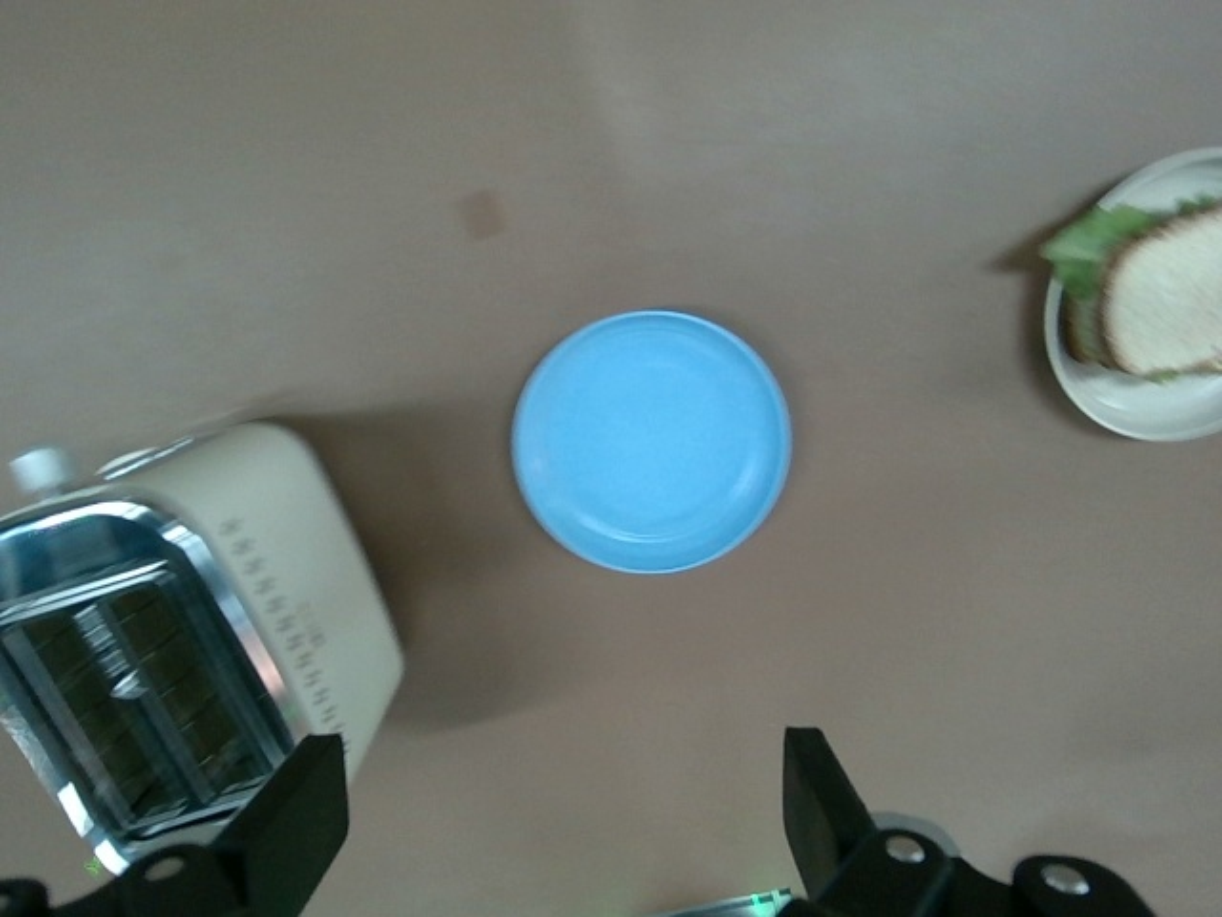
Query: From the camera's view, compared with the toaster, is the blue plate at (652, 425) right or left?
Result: right
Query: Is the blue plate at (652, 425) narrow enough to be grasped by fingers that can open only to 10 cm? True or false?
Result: False
